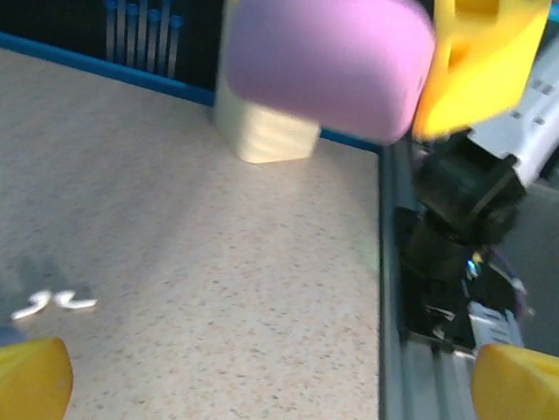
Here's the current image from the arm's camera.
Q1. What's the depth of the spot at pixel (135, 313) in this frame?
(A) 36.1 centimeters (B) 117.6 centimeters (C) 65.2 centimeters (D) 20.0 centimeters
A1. (A) 36.1 centimeters

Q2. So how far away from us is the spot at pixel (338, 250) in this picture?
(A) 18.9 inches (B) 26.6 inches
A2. (A) 18.9 inches

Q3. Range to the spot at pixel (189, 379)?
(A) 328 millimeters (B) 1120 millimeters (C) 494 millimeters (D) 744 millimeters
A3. (A) 328 millimeters

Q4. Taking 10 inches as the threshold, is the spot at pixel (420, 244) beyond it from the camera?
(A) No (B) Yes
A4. (B) Yes

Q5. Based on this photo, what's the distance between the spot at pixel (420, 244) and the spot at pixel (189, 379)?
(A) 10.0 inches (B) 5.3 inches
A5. (A) 10.0 inches

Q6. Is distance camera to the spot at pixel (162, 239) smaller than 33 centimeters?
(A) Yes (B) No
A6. (B) No

